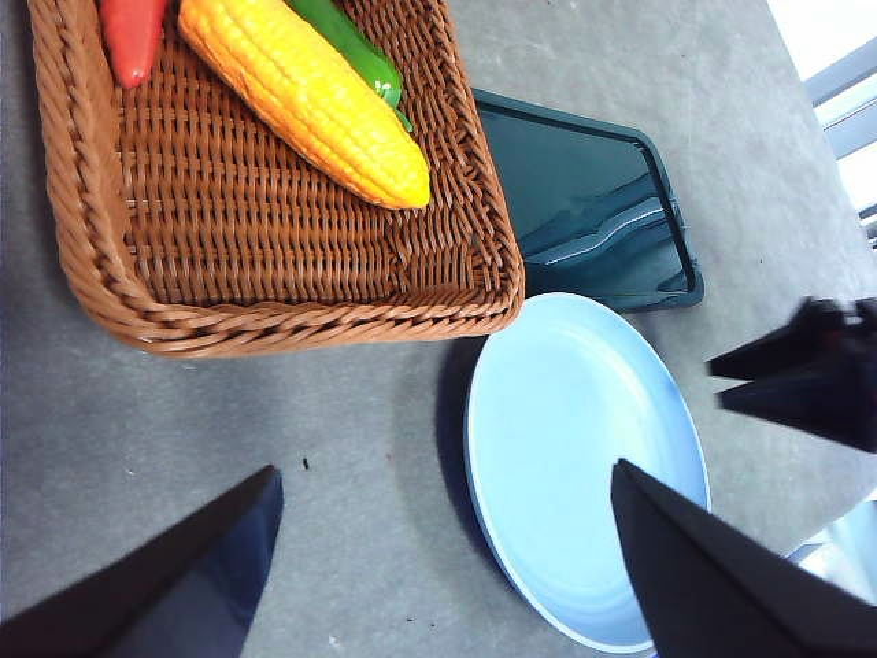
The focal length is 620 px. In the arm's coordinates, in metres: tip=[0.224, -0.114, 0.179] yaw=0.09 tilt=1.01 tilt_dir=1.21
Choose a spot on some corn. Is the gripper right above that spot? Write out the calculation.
Corn: at (303, 92)
Where the gripper would land: (214, 581)
Offset right in the picture ≈ -0.016 m (as if seen from straight overhead; perspective puts the point's pixel right of the landing spot)
Offset up in the picture ≈ 0.194 m
Picture right, in the arm's axes = (cos(yaw), sin(yaw)) = (cos(0.09), sin(0.09)) = (0.996, 0.090)
Picture up, in the arm's axes = (-sin(yaw), cos(yaw)) = (-0.090, 0.996)
Move = offset right × picture right + offset up × picture up = -0.016 × (0.996, 0.090) + 0.194 × (-0.090, 0.996) = (-0.033, 0.192) m
Goal = tip + move = (0.224, -0.114) + (-0.033, 0.192) = (0.191, 0.078) m
Length of the move = √((-0.033)² + 0.192²) = 0.195 m
Lined up (within 0.02 m)? 0.195 ≥ 0.02, so no
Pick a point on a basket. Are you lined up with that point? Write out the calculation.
Basket: at (274, 313)
Where the gripper would land: (214, 581)
Offset right in the picture ≈ -0.014 m (as if seen from straight overhead; perspective puts the point's pixel right of the landing spot)
Offset up in the picture ≈ 0.079 m
Picture right, in the arm's axes = (cos(yaw), sin(yaw)) = (cos(0.09), sin(0.09)) = (0.996, 0.090)
Picture up, in the arm's axes = (-sin(yaw), cos(yaw)) = (-0.090, 0.996)
Move = offset right × picture right + offset up × picture up = -0.014 × (0.996, 0.090) + 0.079 × (-0.090, 0.996) = (-0.021, 0.077) m
Goal = tip + move = (0.224, -0.114) + (-0.021, 0.077) = (0.203, -0.037) m
Length of the move = √((-0.021)² + 0.077²) = 0.080 m
Lined up (within 0.02 m)? 0.080 ≥ 0.02, so no
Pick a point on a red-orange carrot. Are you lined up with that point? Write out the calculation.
Red-orange carrot: at (133, 33)
Where the gripper would land: (214, 581)
Offset right in the picture ≈ -0.084 m
Offset up in the picture ≈ 0.200 m
Picture right, in the arm's axes = (cos(yaw), sin(yaw)) = (cos(0.09), sin(0.09)) = (0.996, 0.090)
Picture up, in the arm's axes = (-sin(yaw), cos(yaw)) = (-0.090, 0.996)
Move = offset right × picture right + offset up × picture up = -0.084 × (0.996, 0.090) + 0.200 × (-0.090, 0.996) = (-0.102, 0.192) m
Goal = tip + move = (0.224, -0.114) + (-0.102, 0.192) = (0.122, 0.078) m
Length of the move = √((-0.102)² + 0.192²) = 0.217 m
Lined up (within 0.02 m)? 0.217 ≥ 0.02, so no
